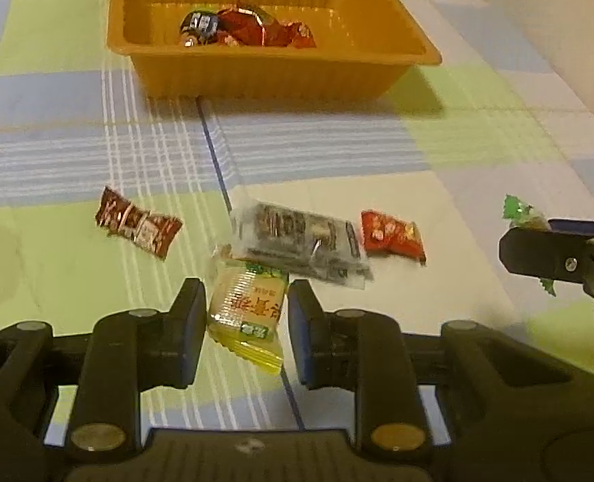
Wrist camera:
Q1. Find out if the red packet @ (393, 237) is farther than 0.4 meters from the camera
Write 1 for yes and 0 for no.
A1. 0

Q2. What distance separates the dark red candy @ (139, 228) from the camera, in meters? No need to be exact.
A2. The camera sees the dark red candy @ (139, 228) at a depth of 0.31 meters.

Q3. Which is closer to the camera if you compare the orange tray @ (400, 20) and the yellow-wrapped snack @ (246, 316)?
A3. The nearer to the camera, of the orange tray @ (400, 20) and the yellow-wrapped snack @ (246, 316), is the yellow-wrapped snack.

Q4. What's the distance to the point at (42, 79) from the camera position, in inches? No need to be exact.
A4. Relative to the camera, the point at (42, 79) sits at a depth of 15 inches.

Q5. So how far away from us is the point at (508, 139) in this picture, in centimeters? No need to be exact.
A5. The point at (508, 139) appears at a camera distance of 46 centimeters.

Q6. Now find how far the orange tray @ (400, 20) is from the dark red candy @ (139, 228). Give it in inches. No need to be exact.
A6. Taking depth into account, the dark red candy @ (139, 228) and the orange tray @ (400, 20) are 12 inches apart.

